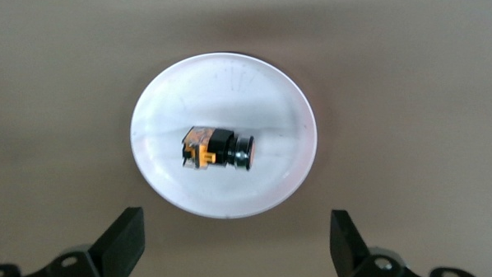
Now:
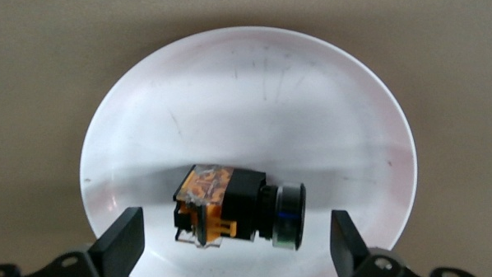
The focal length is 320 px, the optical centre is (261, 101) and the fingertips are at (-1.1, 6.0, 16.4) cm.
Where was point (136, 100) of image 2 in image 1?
[161, 90]
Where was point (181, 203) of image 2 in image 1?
[186, 144]
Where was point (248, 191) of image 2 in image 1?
[221, 139]
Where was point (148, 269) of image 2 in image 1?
[166, 186]
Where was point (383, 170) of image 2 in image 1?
[301, 130]
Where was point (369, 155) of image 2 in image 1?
[293, 122]
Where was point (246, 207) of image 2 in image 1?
[220, 147]
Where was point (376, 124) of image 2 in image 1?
[295, 104]
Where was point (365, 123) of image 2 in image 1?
[289, 103]
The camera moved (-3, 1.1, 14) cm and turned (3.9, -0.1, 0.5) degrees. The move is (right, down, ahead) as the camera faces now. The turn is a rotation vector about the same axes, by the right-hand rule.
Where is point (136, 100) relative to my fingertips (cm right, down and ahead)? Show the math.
In image 1: (161, 90)
Lens distortion: small
Corrected for the turn = (161, 90) rotated by (-3.9, 0.1, -0.5) degrees = (162, 113)
Disparity in x = 162 - 136 = 26 px
Pixels from centre = 162 - 261 = -99 px
Depth = (focal length * move right - pixels from centre * move ahead) / disparity = (320 * (-3) - (-99) * 14) / 26 = (-960 - (-1386)) / 26 = 426 / 26 = 16.4 cm
Right of the camera = (x - centre x) * depth / focal length = (136 - 261) * 16.4 / 320 = -6.4 cm
Down from the camera = (y - centre y) * depth / focal length = (100 - 101) * 16.4 / 320 = -0.1 cm
Offset = (right, down, depth) - fingertips = (-6.4, -0.1, 16.4) - (-1.1, 6.0, 16.4) = (-5.3, -6.1, 0.0) cm
Would closing now pinch that exact spot? no
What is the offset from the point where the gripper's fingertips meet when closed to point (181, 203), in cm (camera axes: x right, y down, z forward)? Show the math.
In image 1: (186, 144)
Lens distortion: small
Corrected for the turn = (186, 144) rotated by (-3.9, 0.1, -0.5) degrees = (186, 167)
Disparity in y = 167 - 203 = -36 px
Pixels from centre = 167 - 101 = 66 px
Depth = (focal length * move down - pixels from centre * move ahead) / disparity = (320 * 1.1 - 66 * 14) / (-36) = (352 - 924) / (-36) = -572 / (-36) = 15.9 cm
Right of the camera = (x - centre x) * depth / focal length = (181 - 261) * 15.9 / 320 = -4.0 cm
Down from the camera = (y - centre y) * depth / focal length = (203 - 101) * 15.9 / 320 = 5.1 cm
Offset = (right, down, depth) - fingertips = (-4.0, 5.1, 15.9) - (-1.1, 6.0, 16.4) = (-2.9, -0.9, -0.5) cm
Would closing now pinch that exact spot? maybe
